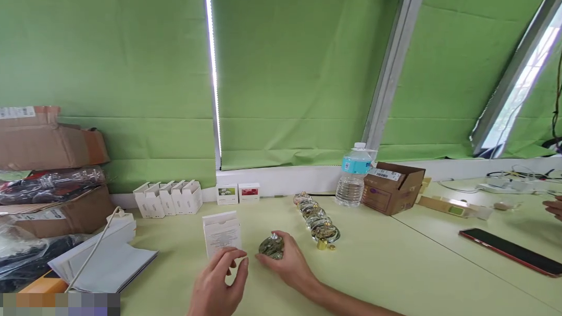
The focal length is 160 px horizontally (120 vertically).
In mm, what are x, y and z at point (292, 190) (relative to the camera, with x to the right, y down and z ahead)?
(47, 185, 710)

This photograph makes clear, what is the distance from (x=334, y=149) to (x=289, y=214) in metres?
0.464

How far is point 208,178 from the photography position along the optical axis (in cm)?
57.9

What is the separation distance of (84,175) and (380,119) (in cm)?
110.2

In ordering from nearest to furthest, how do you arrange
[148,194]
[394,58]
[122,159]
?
[148,194] → [122,159] → [394,58]

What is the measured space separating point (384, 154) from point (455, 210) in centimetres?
40.8

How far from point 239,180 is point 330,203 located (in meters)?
0.375

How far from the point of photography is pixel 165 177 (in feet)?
1.762

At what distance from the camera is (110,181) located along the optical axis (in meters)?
0.470

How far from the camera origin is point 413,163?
991 millimetres

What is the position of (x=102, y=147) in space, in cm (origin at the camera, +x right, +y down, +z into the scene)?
(-59.4, -4.8, 46.7)

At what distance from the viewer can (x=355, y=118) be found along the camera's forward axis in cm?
80.3

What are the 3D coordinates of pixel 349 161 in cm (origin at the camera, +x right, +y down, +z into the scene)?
(22.7, 1.6, 59.1)

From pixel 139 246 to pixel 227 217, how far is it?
0.894 ft

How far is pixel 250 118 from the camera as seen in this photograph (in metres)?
0.672

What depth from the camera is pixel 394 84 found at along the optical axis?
0.736m

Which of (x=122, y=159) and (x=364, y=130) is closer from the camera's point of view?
(x=122, y=159)

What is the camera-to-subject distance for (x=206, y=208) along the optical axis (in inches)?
22.52

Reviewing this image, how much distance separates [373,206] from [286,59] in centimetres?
79.2

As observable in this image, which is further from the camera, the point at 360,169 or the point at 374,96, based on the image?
the point at 374,96

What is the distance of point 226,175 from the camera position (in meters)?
0.597

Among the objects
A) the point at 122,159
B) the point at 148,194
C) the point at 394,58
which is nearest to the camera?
the point at 148,194

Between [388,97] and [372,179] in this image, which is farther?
[388,97]
